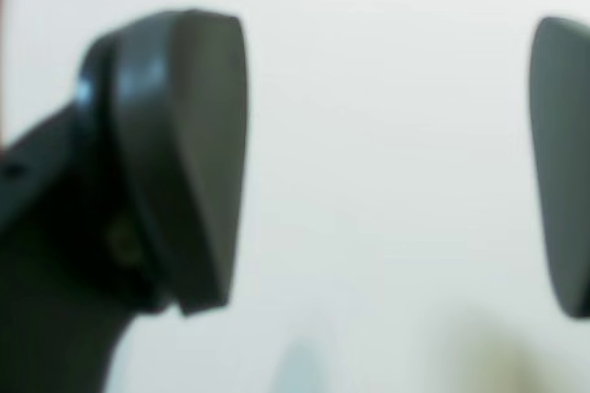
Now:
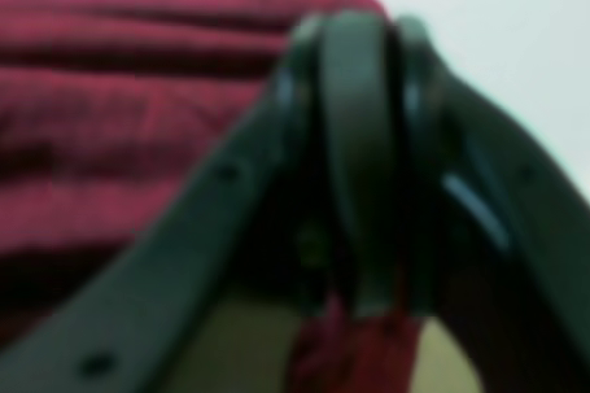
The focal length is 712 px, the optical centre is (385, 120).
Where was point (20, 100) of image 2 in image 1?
out of view
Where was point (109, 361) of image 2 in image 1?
on the gripper
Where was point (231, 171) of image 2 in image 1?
on the gripper
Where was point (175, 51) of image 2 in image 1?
out of view
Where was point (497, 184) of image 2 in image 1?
on the gripper
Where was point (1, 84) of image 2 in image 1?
out of view
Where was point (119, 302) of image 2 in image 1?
on the gripper
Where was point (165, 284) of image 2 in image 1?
on the gripper
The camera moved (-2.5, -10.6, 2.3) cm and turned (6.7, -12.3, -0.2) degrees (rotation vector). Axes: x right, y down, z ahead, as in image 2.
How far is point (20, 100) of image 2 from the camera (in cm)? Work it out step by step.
Match in image 1: out of view, so can't triangulate
Depth by eye ≈ 16.3 cm
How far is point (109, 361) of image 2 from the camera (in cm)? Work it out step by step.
Match in image 1: it moves with the camera, so can't triangulate
Depth by eye ≈ 5.7 cm
